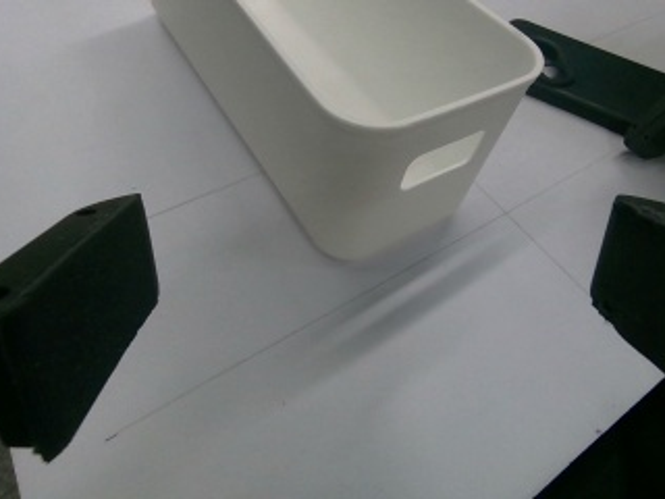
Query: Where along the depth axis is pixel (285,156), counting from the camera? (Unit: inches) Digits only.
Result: 8.1
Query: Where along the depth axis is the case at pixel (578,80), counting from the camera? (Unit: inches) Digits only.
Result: 12.2
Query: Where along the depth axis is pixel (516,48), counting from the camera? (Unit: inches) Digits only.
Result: 7.2
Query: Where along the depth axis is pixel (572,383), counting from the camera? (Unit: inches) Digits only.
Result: 7.8
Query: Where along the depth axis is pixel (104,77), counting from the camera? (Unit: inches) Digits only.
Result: 11.5
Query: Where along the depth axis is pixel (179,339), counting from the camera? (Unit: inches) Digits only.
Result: 7.8
